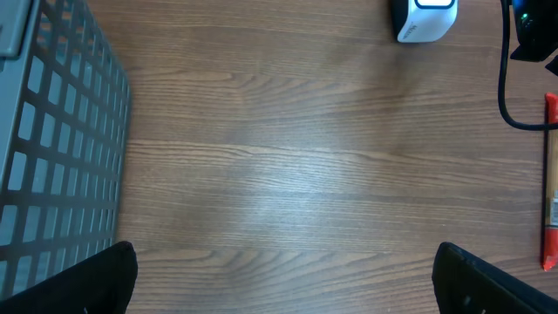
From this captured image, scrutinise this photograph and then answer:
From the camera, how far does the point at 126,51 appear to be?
46.2 centimetres

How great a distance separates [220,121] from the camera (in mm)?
455

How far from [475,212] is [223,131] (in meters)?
0.440

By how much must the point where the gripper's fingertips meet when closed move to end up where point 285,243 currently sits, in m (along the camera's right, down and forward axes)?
(0.007, 0.096, 0.333)

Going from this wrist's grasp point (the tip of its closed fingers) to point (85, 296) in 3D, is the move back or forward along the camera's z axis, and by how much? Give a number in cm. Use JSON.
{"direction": "back", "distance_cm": 2.1}

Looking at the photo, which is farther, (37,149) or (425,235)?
(425,235)

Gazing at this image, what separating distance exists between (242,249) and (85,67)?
299mm

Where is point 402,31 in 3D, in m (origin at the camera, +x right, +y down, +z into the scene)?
(0.213, -0.222, 0.496)

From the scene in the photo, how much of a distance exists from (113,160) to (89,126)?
8.7cm

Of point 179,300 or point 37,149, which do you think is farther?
point 179,300

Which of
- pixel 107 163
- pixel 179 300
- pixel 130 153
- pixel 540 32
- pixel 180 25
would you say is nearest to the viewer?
pixel 540 32

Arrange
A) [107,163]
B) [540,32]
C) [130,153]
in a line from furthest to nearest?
[130,153] > [107,163] > [540,32]

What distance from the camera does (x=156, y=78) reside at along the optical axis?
0.458 meters

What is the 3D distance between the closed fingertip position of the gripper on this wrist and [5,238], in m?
0.202

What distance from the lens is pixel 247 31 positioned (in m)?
0.493

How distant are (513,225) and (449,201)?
11.9 cm

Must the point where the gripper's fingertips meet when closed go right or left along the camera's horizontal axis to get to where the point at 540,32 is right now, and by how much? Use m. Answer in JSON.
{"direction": "right", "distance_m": 0.232}

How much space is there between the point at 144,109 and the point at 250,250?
0.904 feet

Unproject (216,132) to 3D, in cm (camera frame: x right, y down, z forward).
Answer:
(-10.3, -4.1, 45.1)

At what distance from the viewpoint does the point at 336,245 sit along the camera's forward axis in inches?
17.15

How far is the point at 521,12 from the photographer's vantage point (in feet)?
0.881

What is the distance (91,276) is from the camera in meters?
0.075

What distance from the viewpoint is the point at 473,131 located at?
50.2 centimetres

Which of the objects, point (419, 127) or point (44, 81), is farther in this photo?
point (419, 127)

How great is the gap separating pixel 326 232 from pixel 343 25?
0.369 metres

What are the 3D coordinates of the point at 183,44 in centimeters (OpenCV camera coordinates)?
(-16.5, -19.2, 47.5)

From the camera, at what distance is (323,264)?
16.84 inches
